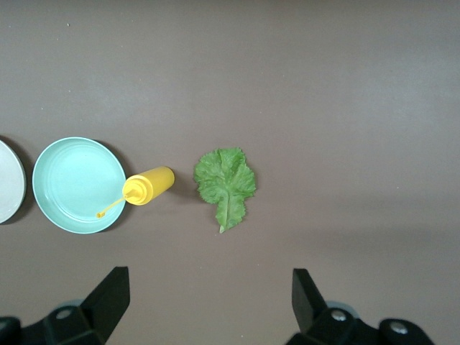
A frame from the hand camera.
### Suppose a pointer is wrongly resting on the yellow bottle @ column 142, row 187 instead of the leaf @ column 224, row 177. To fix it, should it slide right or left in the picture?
right

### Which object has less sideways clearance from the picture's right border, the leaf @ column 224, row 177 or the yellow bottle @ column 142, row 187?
the leaf

